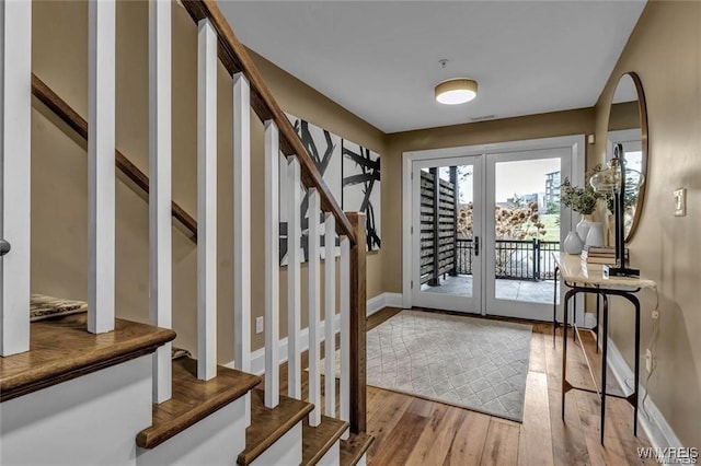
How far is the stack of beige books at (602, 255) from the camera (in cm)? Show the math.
Endpoints: (581, 255), (629, 255)
Actual size ≈ 31.6 cm
Size in pixels = 629 − 581 = 48 px
Focal length ≈ 350 px
Distance = focal length × actual size ÷ size in pixels = 350 × 31.6 ÷ 48 = 230.4 cm
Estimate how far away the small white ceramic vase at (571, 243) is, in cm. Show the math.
Endpoints: (573, 231), (573, 254)
Actual size ≈ 21.9 cm
Size in pixels = 254 − 231 = 23 px
Distance = focal length × actual size ÷ size in pixels = 350 × 21.9 ÷ 23 = 333.3 cm
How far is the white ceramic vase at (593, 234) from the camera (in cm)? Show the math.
Endpoints: (594, 222), (594, 247)
Actual size ≈ 19.6 cm
Size in pixels = 247 − 222 = 25 px
Distance = focal length × actual size ÷ size in pixels = 350 × 19.6 ÷ 25 = 274.4 cm
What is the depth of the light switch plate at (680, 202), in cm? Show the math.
Endpoints: (680, 188), (680, 216)
Actual size ≈ 13.1 cm
Size in pixels = 216 − 188 = 28 px
Distance = focal length × actual size ÷ size in pixels = 350 × 13.1 ÷ 28 = 163.8 cm
